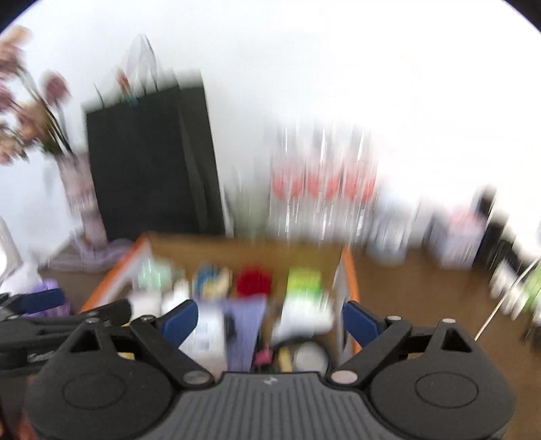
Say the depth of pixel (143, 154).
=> Roughly 37.8 cm.
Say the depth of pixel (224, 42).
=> Roughly 34.5 cm.
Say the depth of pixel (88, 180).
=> Roughly 43.9 cm.
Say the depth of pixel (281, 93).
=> Roughly 38.9 cm.
